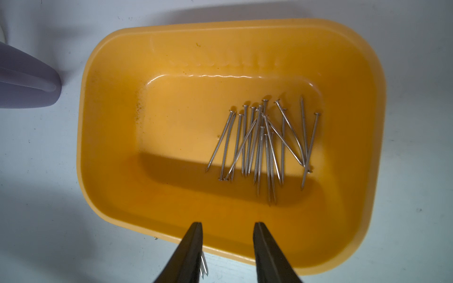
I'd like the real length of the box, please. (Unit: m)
0.241
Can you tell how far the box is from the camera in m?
0.174
